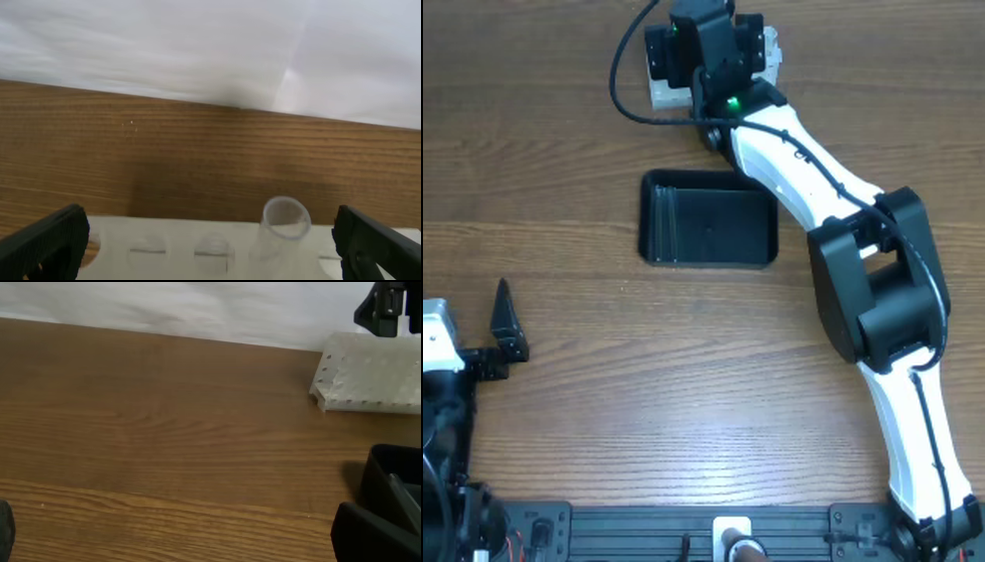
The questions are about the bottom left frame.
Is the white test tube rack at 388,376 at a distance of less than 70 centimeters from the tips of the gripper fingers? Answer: Yes
